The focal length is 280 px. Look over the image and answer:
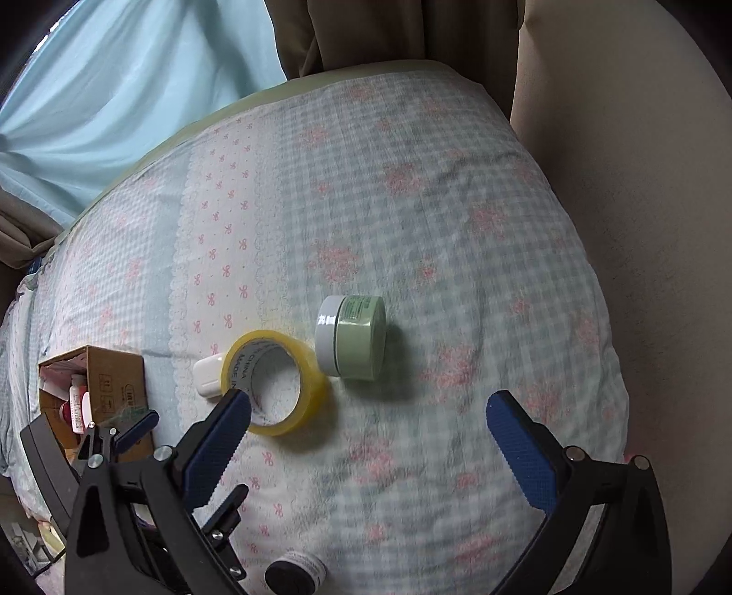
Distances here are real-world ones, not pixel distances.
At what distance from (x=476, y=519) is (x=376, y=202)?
342 millimetres

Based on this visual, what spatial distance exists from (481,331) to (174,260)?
399 millimetres

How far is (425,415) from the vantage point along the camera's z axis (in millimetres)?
235

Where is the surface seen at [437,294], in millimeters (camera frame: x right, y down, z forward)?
(67, -19, 257)

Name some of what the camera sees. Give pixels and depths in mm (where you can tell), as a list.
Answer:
- open brown cardboard box (115, 380)
- white lid (326, 341): 203 mm

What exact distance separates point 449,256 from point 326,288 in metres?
0.13

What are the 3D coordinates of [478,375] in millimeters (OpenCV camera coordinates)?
(100, 55, 234)

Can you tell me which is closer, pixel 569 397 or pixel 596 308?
pixel 569 397

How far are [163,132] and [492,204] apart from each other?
949mm

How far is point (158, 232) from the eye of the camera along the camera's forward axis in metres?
0.35

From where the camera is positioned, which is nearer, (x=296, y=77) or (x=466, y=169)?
(x=466, y=169)

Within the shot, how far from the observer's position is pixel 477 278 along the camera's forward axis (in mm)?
253

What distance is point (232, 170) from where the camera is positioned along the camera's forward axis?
347mm

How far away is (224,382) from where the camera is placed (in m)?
0.23

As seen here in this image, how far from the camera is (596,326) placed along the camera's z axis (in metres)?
0.23

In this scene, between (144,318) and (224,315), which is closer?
(224,315)

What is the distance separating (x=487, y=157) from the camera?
0.29 metres

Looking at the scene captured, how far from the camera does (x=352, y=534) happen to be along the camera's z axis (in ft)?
0.71
